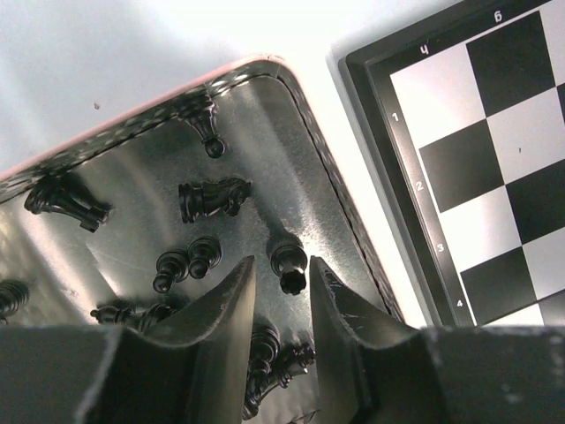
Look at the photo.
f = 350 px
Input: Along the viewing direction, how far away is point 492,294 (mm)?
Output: 167
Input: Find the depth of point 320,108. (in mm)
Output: 153
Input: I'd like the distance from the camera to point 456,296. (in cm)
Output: 16.6
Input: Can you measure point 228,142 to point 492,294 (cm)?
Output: 14.5
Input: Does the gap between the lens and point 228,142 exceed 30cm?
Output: nope
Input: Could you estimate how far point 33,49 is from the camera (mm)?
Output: 141
